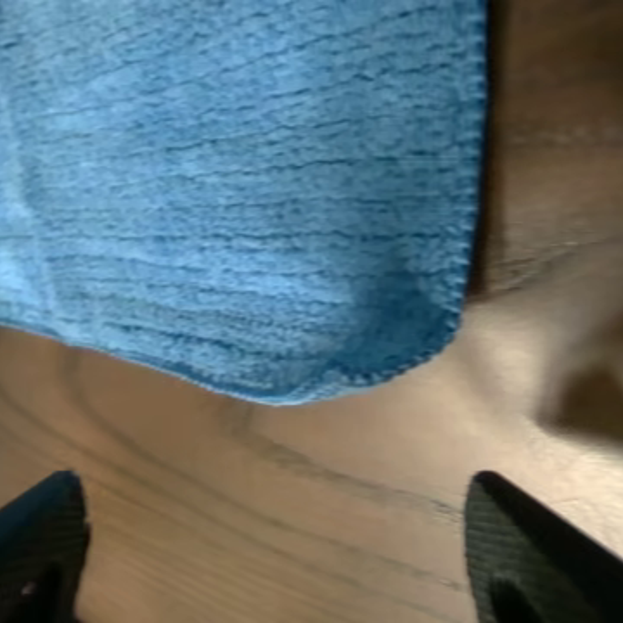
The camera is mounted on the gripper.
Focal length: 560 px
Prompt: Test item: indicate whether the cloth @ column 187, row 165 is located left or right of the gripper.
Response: left

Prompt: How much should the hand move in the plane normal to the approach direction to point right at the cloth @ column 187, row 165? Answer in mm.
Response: 20 left / 46 up

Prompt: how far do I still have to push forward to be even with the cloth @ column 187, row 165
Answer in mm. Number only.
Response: 65

